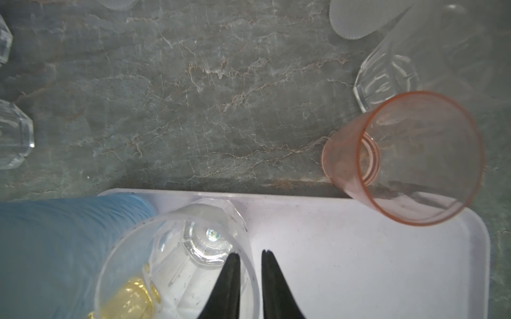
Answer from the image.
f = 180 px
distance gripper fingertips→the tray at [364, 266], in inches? Around 5.9 in, I'd say.
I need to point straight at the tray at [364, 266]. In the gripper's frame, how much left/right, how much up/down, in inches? It's 4.6 in to the right and 3.2 in down in the gripper's frame.
